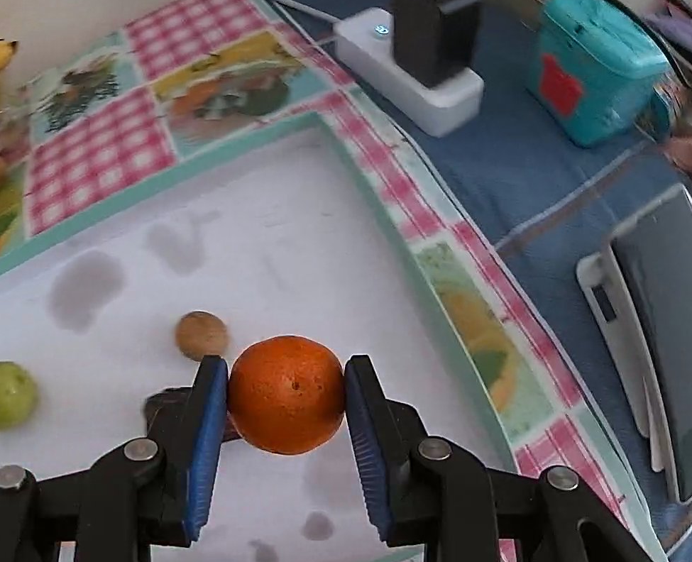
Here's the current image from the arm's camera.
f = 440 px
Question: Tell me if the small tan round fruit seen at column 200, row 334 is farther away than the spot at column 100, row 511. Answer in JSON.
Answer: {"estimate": true}

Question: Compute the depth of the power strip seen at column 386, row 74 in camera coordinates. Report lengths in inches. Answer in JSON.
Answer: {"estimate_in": 10.6}

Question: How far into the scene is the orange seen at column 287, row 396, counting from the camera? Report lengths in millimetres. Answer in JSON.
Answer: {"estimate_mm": 114}

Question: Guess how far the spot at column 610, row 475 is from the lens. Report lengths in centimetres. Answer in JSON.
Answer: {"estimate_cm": 18.2}

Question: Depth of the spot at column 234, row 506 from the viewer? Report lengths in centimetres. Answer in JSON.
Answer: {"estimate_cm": 18.7}

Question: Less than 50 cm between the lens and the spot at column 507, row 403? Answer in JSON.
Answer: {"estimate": true}

